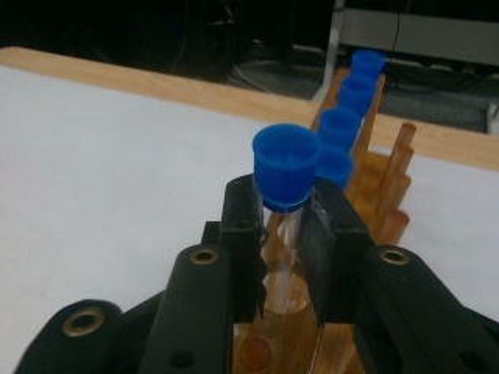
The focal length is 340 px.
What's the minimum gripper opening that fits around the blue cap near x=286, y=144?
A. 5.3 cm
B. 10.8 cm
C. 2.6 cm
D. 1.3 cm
D.
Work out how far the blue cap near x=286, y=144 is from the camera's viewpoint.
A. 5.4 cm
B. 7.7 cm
B.
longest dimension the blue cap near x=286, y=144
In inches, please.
0.8 in
